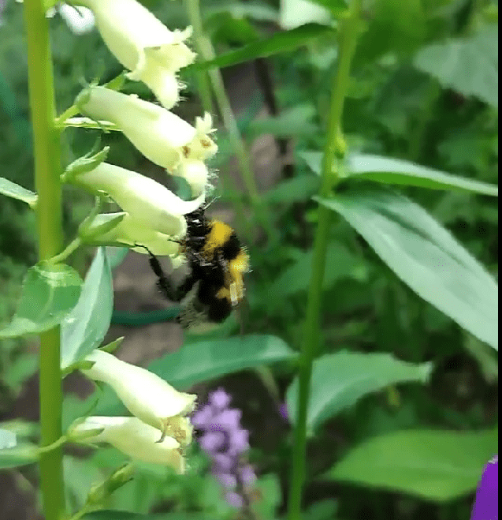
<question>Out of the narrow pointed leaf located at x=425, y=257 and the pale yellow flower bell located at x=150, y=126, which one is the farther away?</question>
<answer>The more distant is the narrow pointed leaf.</answer>
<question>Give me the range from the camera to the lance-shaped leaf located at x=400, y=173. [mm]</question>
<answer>Its depth is about 190mm.</answer>
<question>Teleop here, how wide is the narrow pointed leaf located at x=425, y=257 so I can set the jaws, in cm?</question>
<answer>Just about 1.2cm.</answer>
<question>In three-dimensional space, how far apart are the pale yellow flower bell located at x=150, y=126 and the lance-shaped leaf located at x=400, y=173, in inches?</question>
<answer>It comes to 2.2in.</answer>
